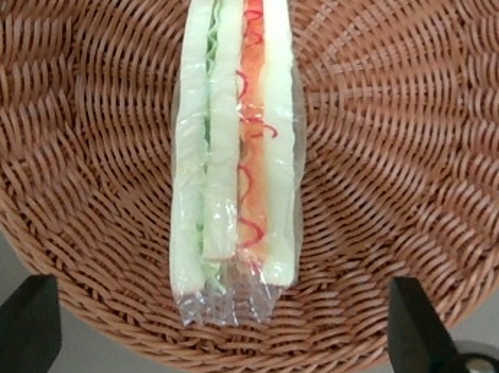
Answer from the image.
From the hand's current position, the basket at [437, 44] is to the right.
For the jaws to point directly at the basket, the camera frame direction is up.
